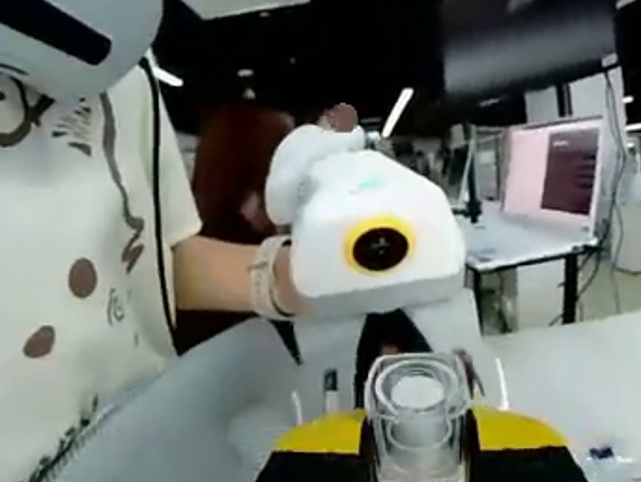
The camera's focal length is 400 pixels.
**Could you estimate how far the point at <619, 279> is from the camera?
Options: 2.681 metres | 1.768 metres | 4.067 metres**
2.681 metres

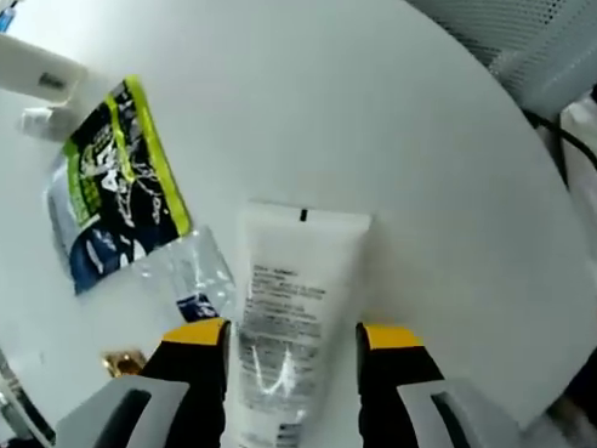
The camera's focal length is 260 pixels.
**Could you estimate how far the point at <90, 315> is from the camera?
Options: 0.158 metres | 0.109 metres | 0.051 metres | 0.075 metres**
0.158 metres

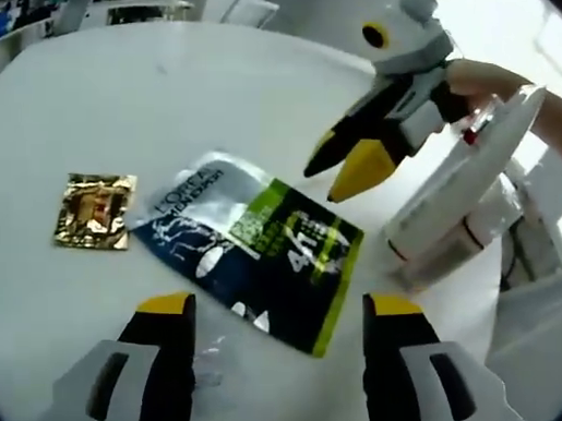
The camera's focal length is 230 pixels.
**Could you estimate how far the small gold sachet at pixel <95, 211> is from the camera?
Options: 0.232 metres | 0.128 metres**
0.128 metres

